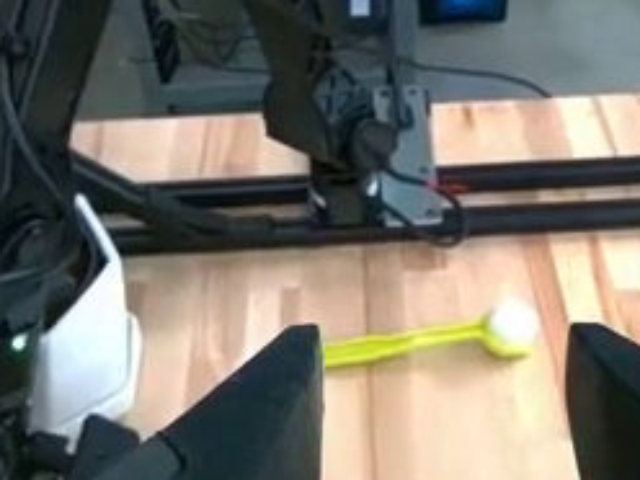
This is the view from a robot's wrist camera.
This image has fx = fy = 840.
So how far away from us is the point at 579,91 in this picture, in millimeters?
About 2202 mm
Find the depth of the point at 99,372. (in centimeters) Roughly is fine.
About 61 cm
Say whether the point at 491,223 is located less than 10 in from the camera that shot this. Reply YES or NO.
NO
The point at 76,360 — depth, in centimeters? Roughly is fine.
About 58 cm
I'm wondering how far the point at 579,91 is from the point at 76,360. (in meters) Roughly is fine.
About 1.90 m
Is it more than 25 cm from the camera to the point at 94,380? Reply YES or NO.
YES
